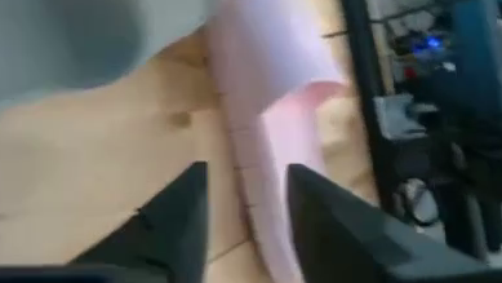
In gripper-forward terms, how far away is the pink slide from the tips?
13.9cm
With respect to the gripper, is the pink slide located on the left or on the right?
right
